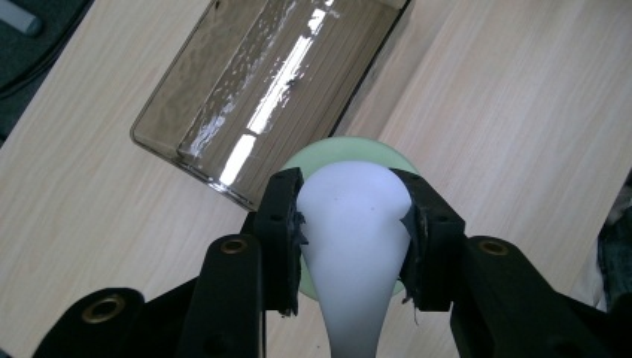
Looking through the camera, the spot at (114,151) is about 14.1 inches away.
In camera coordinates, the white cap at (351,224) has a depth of 3.5 inches.
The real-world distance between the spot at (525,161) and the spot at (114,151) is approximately 17.2 inches.
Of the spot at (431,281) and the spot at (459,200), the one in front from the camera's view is the spot at (431,281).
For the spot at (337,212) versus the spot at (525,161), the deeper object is the spot at (525,161).
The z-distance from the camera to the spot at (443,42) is 13.5 inches.
